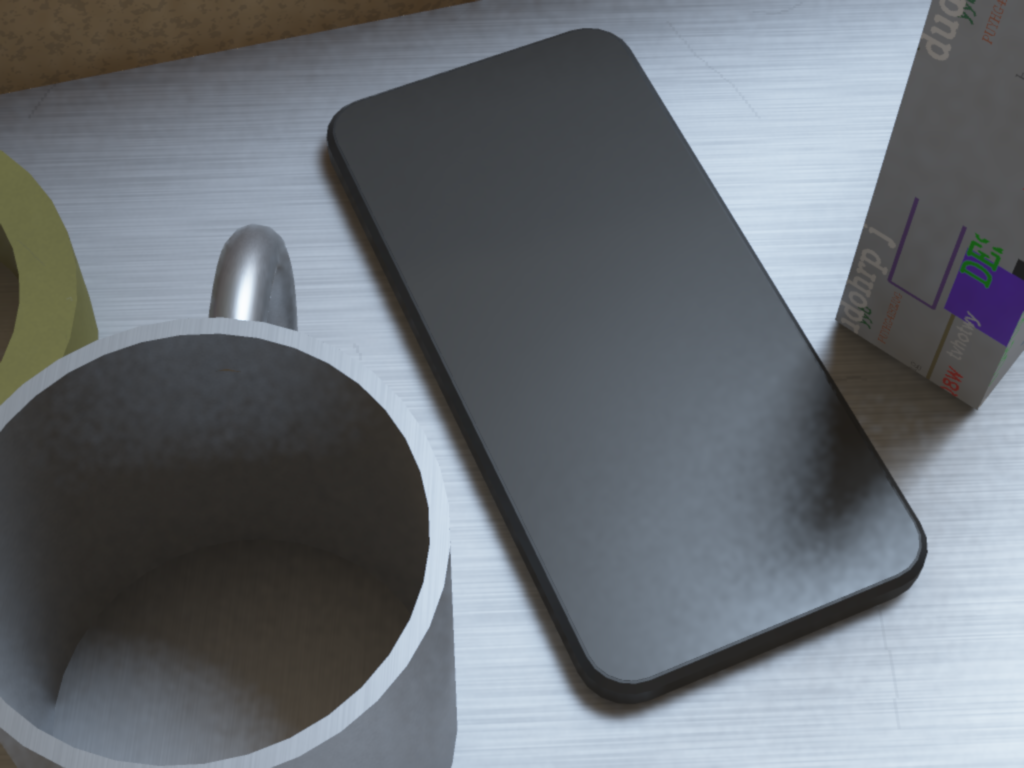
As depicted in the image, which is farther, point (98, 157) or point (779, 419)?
point (98, 157)

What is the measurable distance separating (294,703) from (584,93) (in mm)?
151

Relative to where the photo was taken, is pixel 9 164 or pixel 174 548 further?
pixel 9 164

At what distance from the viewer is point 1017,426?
369 mm

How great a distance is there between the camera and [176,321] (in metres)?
0.287

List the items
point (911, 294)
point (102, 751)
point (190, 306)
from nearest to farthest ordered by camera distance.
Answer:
point (102, 751), point (911, 294), point (190, 306)

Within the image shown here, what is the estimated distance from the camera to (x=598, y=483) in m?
0.352

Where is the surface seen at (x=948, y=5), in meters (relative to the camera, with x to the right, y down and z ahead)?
(0.071, -0.062, 0.296)

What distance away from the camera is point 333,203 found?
1.298ft

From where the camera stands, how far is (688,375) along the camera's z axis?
0.365 meters

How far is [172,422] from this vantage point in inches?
12.11

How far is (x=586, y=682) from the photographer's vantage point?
0.337 m

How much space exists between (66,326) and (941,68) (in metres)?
0.170

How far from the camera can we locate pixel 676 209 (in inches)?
15.19

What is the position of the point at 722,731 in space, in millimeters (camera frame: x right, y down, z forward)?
(39, 64, 335)

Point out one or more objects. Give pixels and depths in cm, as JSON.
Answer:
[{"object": "mug", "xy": [223, 549], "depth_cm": 34.9}]

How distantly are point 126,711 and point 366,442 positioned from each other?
0.076 meters

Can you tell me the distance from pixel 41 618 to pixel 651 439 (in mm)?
120
